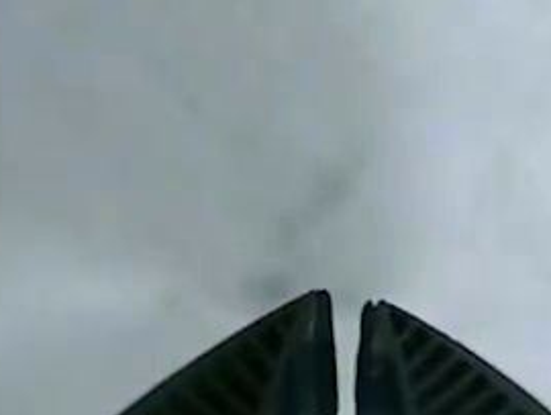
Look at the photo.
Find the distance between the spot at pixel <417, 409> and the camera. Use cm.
10.2 cm
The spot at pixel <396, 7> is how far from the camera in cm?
11.1 cm
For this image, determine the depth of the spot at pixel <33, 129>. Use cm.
12.3 cm
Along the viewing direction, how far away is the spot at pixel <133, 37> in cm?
11.6 cm
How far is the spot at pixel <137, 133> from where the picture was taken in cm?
12.1 cm
